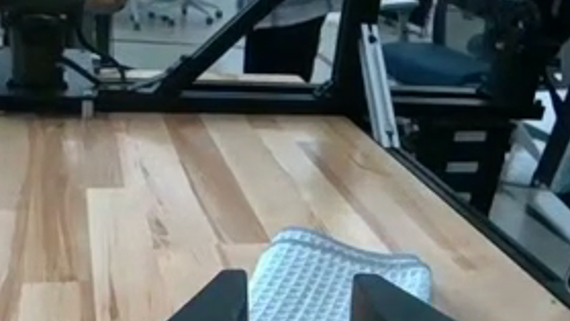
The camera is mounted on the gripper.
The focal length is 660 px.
dist the point at <260, 105> to the point at <358, 43> (cm) = 14
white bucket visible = No.
Euclidean the towel at <323, 258>–the point at <172, 234> (cm) = 13
the point at <338, 58> to the point at <158, 260> dist (cm) = 44
